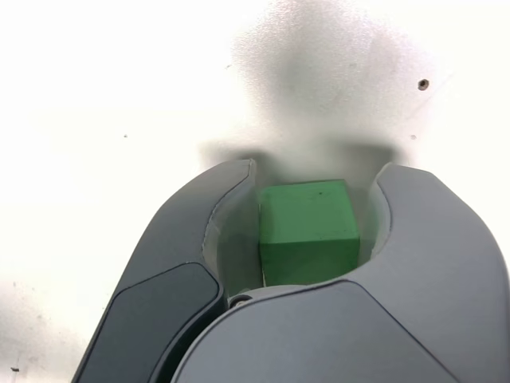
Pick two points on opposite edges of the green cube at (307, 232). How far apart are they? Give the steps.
Physical size ≈ 3.8 cm
Edge pixels: (260, 236), (357, 228)
Size in the image = √((357 - 260)² + (236 - 228)²) = 97 px
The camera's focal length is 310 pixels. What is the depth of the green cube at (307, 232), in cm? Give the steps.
Depth = focal length × physical size / size in the image = 310 × 3.8 / 97 = 12.1 cm
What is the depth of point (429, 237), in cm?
7.1
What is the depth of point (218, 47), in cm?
12.9
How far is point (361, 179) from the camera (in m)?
0.153
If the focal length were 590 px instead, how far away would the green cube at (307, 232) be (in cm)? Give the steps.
Depth = focal length × physical size / size in the image = 590 × 3.8 / 97 = 23.1 cm
